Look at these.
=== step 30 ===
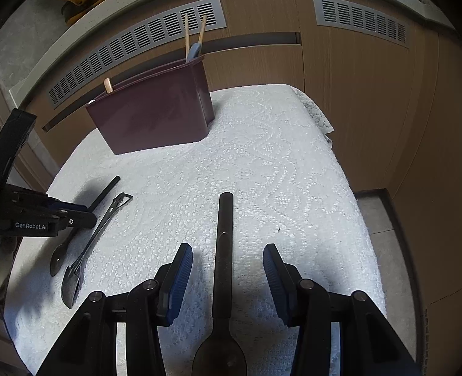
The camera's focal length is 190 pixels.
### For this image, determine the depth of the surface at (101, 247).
Around 0.153 m.

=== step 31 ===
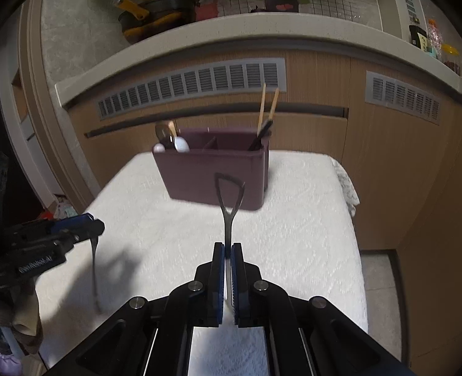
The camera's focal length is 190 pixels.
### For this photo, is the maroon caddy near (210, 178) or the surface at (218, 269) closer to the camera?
The surface at (218, 269).

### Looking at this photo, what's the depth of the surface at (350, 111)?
Around 0.351 m.

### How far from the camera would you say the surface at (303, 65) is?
Around 0.323 m.

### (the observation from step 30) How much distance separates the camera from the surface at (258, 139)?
Around 0.223 m.

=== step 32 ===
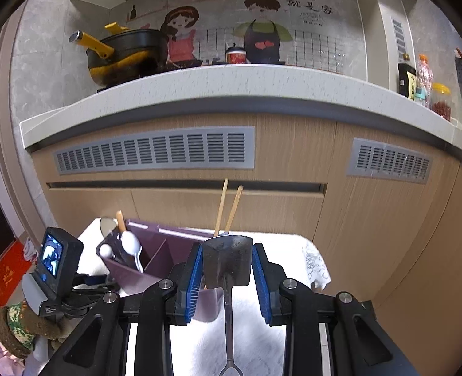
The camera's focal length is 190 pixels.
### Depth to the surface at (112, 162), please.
Around 0.377 m.

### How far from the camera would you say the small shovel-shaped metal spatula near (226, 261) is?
Around 0.111 m.

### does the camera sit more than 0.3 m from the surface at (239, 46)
Yes.

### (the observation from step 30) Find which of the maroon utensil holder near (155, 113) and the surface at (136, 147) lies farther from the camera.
The surface at (136, 147).

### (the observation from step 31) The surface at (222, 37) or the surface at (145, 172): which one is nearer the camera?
The surface at (222, 37).

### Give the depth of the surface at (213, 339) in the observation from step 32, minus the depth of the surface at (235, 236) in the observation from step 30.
0.059 m.

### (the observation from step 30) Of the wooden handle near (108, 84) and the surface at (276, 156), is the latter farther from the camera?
No.

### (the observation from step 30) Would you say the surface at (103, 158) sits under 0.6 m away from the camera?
Yes.

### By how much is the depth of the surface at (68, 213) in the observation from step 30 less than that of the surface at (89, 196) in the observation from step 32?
0.295 m.

